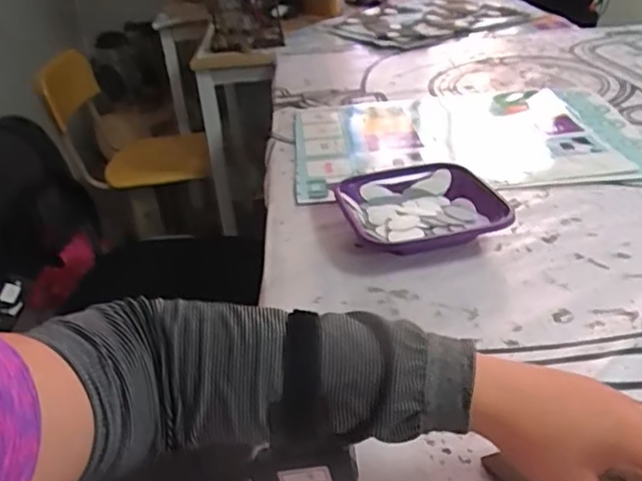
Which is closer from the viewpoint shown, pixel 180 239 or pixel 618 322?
pixel 618 322

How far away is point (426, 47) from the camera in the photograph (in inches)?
64.42

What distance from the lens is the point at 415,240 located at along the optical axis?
68.7cm

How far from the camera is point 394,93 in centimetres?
128.9

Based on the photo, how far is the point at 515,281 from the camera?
2.168 ft

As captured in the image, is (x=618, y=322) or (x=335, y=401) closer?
(x=335, y=401)

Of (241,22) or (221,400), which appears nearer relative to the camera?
(221,400)

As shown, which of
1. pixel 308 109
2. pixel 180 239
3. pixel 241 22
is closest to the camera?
pixel 308 109

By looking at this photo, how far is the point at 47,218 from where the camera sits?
1.167 metres

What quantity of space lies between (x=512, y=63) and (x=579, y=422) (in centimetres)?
124.3

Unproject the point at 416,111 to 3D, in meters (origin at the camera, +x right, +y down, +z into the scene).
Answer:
(0.203, -0.273, 1.273)

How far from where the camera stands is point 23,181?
113.6cm

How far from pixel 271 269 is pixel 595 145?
1.875 feet

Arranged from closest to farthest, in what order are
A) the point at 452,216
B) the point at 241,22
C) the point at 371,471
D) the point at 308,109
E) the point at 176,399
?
the point at 176,399 → the point at 371,471 → the point at 452,216 → the point at 308,109 → the point at 241,22

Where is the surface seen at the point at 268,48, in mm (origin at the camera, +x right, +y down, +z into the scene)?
(-160, -588, 1828)

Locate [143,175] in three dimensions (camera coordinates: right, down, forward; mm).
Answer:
(-567, -209, 1898)

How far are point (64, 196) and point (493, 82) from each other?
0.942 metres

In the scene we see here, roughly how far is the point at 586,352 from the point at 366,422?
279mm

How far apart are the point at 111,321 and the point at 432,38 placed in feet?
5.072

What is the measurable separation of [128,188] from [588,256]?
1511 millimetres

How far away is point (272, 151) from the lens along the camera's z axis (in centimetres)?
105.1

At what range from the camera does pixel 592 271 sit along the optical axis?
2.188 feet

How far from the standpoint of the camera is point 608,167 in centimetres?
87.5
